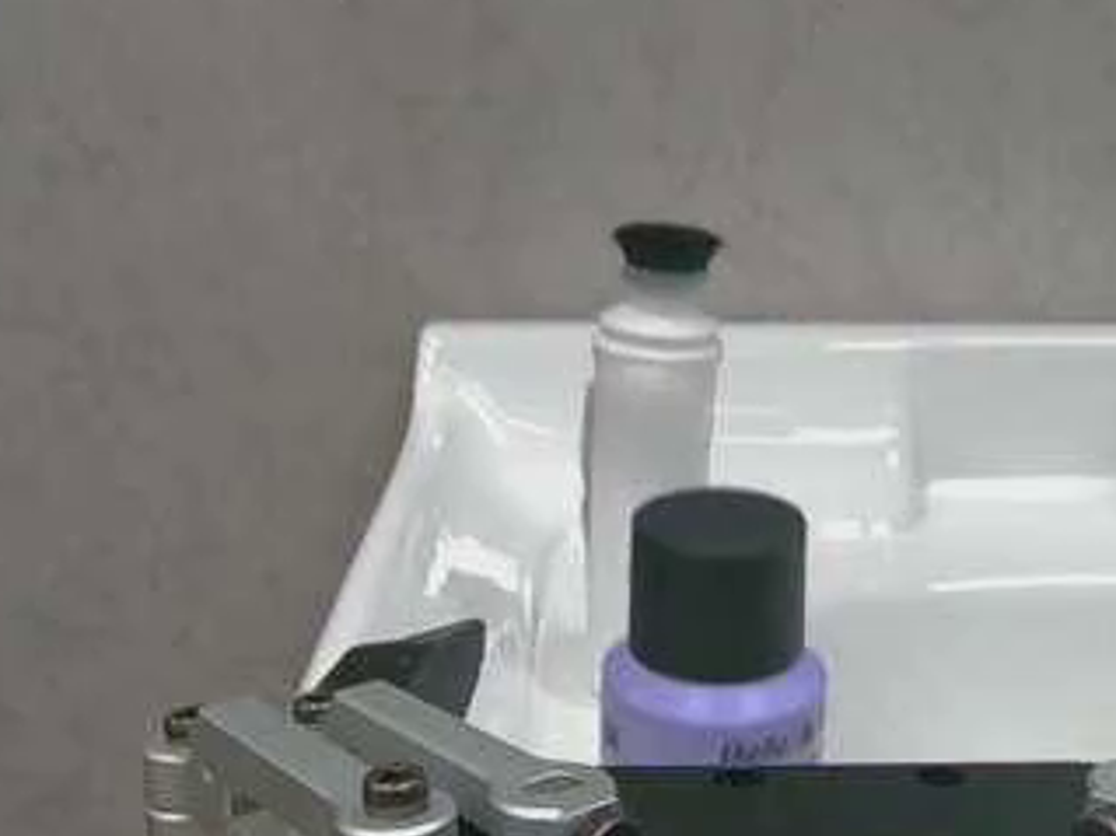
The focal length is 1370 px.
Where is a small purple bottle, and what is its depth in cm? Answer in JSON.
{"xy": [711, 680], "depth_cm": 25.0}
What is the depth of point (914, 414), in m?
0.595
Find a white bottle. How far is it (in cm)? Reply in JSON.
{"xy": [655, 348], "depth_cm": 39.4}
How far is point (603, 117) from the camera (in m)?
0.583
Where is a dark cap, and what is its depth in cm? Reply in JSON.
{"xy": [718, 554], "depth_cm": 24.6}
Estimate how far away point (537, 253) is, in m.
0.594
